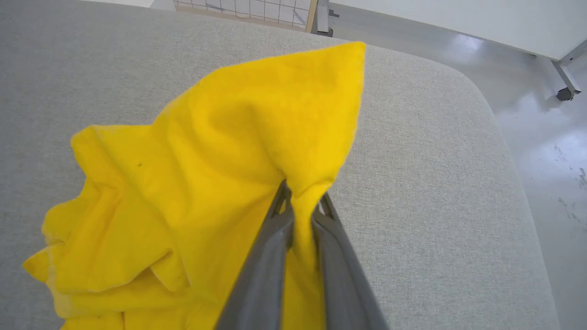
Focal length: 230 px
How far is point column 57, row 302 from where the picture was taken? Answer: 13.6 centimetres
distance camera point column 496, row 252 Answer: 23.3 centimetres
How far does the camera sit from point column 116, row 18? Answer: 28.5 centimetres
Point column 447, row 71 and point column 494, row 28: which one is nearer to the camera? Answer: point column 447, row 71
